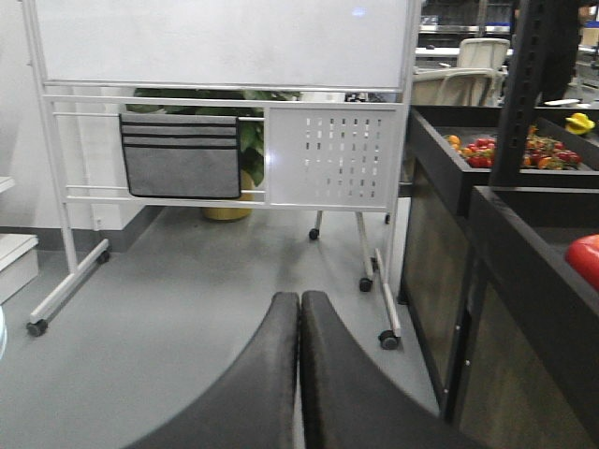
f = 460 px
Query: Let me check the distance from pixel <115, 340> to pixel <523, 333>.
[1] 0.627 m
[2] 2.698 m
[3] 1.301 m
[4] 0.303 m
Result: [3] 1.301 m
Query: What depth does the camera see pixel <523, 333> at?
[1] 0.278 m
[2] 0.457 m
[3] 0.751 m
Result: [3] 0.751 m
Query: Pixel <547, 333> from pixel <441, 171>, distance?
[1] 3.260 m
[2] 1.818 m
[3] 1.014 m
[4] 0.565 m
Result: [4] 0.565 m
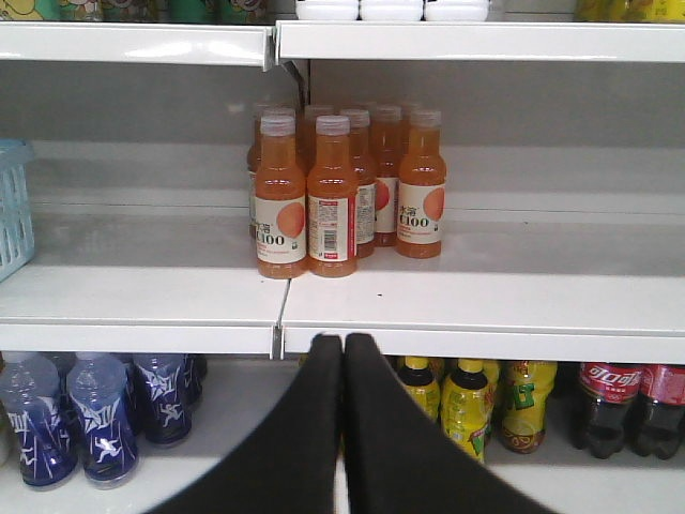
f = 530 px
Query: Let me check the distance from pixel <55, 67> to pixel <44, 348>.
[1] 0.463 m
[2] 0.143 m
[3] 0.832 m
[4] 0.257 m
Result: [1] 0.463 m
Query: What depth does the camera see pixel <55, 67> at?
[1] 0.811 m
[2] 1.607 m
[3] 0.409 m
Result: [1] 0.811 m
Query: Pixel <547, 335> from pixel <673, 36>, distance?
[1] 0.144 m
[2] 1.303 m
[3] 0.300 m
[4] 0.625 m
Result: [3] 0.300 m
